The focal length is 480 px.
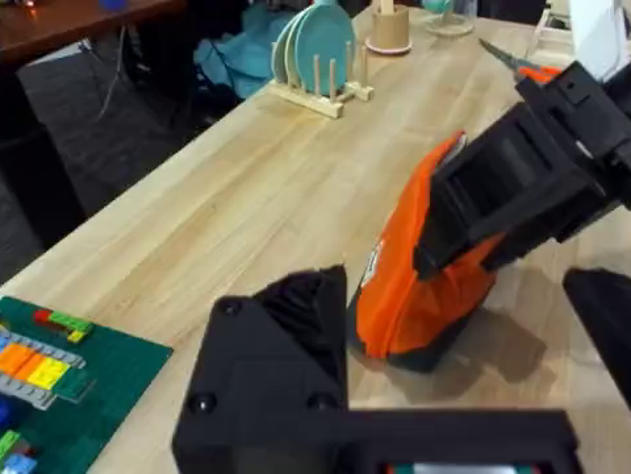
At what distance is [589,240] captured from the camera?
451 mm

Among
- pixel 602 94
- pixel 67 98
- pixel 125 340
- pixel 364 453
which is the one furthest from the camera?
pixel 67 98

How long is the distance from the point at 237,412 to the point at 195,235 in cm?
33.8

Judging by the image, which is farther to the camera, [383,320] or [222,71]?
[222,71]

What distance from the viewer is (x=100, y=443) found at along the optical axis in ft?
1.044

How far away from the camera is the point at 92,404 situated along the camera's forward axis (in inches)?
13.30

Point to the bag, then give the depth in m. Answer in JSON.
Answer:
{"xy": [409, 298], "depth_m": 0.315}

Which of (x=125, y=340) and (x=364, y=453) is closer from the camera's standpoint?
(x=364, y=453)

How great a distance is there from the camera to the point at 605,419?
31.6cm

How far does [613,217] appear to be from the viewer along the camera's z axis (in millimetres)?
474

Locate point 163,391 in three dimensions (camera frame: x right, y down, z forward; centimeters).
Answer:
(-10.7, 11.0, 34.7)

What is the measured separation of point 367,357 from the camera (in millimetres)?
361

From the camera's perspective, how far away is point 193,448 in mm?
145

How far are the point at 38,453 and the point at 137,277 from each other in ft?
0.515

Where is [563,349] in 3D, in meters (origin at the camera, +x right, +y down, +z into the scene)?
(0.193, 0.087, 0.360)

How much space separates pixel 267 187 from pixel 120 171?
181.4 centimetres

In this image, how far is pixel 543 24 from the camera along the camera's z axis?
0.850 m

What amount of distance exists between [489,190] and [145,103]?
8.639 feet
